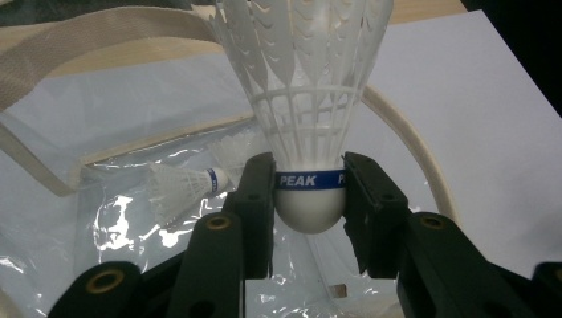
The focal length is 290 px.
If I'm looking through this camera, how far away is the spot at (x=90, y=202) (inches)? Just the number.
11.5
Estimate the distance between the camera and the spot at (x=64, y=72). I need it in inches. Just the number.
13.0
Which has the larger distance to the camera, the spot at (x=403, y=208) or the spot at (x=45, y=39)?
spot at (x=45, y=39)
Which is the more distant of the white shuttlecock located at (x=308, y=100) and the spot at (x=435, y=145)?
spot at (x=435, y=145)
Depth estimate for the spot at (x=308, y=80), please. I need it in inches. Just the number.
3.2
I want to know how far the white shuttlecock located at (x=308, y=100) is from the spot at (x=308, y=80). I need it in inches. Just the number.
0.2
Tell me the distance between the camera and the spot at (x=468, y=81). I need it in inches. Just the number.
19.1
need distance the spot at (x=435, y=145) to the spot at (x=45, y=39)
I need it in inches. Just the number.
17.7
